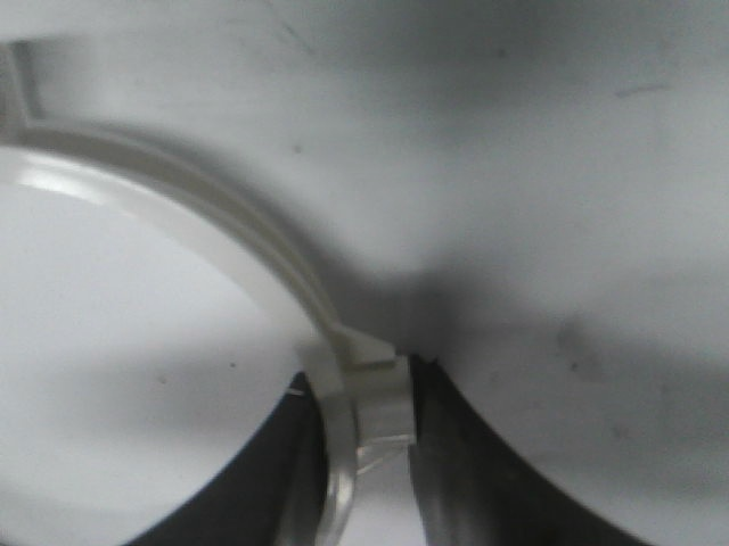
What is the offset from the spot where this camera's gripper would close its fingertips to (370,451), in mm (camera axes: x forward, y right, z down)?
(-3, -1, 7)

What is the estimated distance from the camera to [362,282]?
0.118 meters

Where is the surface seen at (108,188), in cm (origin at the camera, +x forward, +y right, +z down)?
(9.8, -4.4, -1.2)

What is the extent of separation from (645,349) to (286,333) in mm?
77

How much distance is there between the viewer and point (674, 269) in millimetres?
116

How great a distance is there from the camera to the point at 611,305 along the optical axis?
118mm

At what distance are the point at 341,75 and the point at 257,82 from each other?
1.6cm

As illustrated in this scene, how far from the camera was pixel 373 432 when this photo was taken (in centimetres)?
11.0

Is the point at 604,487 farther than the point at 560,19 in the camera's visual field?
Yes

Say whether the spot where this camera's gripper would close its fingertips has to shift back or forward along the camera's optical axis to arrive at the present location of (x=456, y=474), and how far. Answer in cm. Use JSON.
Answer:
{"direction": "back", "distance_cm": 3.8}

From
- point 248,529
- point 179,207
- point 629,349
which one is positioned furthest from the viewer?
point 629,349

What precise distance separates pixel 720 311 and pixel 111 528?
5.85 inches

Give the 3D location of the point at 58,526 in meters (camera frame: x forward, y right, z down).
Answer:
(0.139, -0.074, 0.066)

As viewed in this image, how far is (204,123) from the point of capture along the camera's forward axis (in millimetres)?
108

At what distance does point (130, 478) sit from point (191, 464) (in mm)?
16

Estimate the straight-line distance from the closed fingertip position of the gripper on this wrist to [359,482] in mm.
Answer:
27

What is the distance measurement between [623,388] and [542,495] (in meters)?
0.064

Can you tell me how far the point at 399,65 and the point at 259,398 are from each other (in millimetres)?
77

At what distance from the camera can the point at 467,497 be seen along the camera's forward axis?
0.237ft

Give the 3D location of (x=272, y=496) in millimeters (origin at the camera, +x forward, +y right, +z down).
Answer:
(71, -11, 30)

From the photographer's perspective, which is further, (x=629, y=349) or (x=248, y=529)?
(x=629, y=349)

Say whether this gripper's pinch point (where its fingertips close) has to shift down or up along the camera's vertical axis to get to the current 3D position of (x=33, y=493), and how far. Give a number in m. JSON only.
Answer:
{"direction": "down", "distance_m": 0.024}

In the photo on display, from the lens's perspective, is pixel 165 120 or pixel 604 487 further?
pixel 604 487

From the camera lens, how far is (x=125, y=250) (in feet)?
0.383

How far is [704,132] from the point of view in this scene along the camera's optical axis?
0.107m

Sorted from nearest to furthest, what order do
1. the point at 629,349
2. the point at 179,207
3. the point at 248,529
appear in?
the point at 248,529
the point at 179,207
the point at 629,349

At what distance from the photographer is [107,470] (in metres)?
0.133
